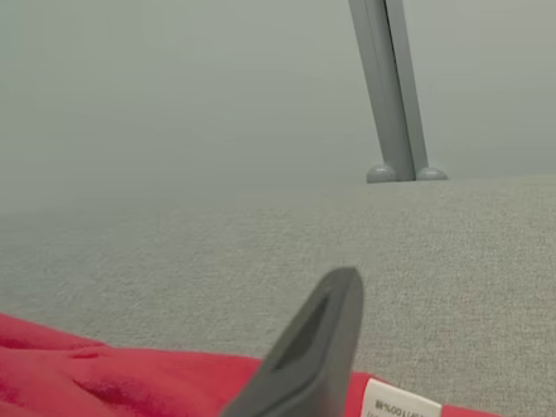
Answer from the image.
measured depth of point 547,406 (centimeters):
22.4
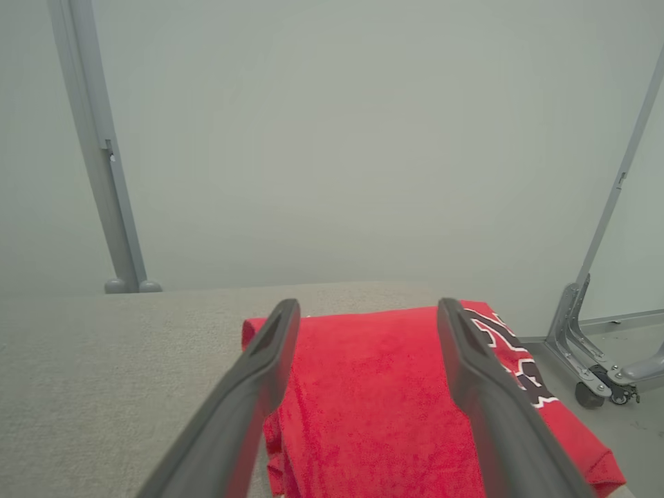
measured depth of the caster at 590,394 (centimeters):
69.9
